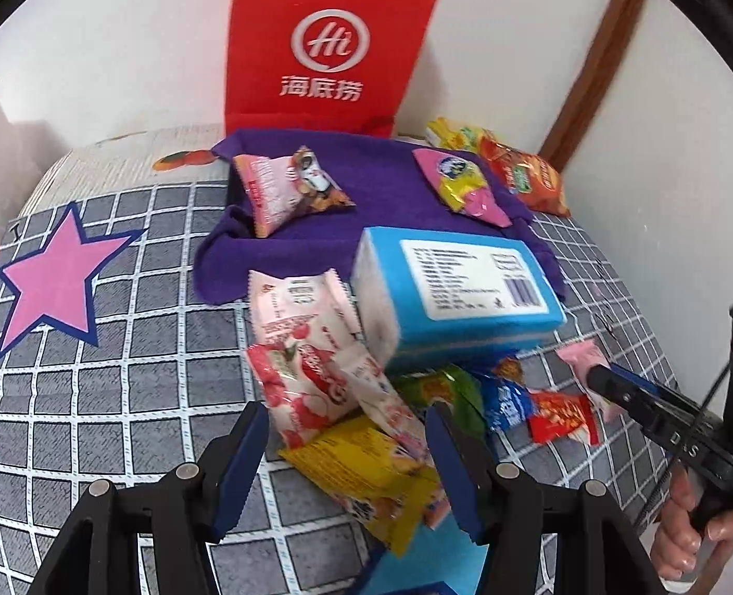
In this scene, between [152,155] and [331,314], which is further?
[152,155]

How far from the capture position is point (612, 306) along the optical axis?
0.37 metres

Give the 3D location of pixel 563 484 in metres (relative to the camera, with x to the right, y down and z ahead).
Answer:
(0.159, 0.141, 0.185)

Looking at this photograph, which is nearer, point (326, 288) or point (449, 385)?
point (449, 385)

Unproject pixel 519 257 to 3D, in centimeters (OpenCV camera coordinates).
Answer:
(12.9, -3.5, 24.7)

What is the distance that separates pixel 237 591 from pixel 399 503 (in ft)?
0.33

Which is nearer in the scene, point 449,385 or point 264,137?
point 449,385

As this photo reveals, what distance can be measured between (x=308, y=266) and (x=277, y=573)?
202 millimetres

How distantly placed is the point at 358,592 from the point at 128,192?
1.273 ft

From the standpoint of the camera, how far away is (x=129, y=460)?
0.428ft

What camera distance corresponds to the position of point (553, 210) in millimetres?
469

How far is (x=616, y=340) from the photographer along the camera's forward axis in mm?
321

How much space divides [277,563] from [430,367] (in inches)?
6.38

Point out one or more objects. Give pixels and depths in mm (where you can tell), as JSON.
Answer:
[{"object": "blue tissue pack", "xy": [456, 298], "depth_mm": 198}, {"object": "yellow packet", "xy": [367, 475], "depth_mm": 125}, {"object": "red paper bag", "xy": [327, 49]}]

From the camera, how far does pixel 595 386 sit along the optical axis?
0.559 feet

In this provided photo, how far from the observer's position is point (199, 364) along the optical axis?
0.18m

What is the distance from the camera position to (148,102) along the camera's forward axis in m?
0.32

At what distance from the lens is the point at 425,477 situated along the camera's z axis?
11.9 centimetres
